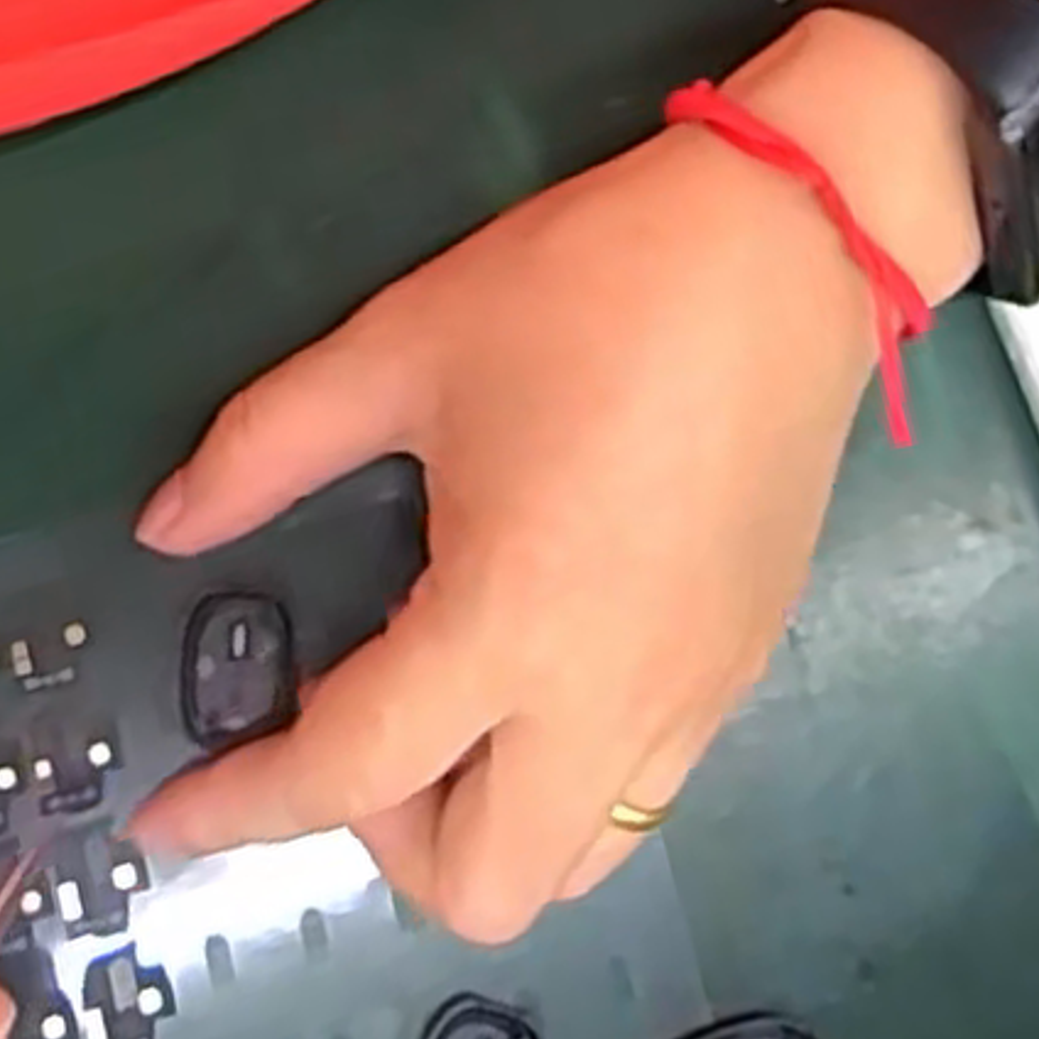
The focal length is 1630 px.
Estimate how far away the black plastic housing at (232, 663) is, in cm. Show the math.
Edges: (238, 591), (238, 747)
Real size ≈ 2.6 cm
Apparent size = 747 - 591 = 156 px
Distance from the camera = focal length * real size / apparent size = 1630 * 2.6 / 156 = 27.2 cm
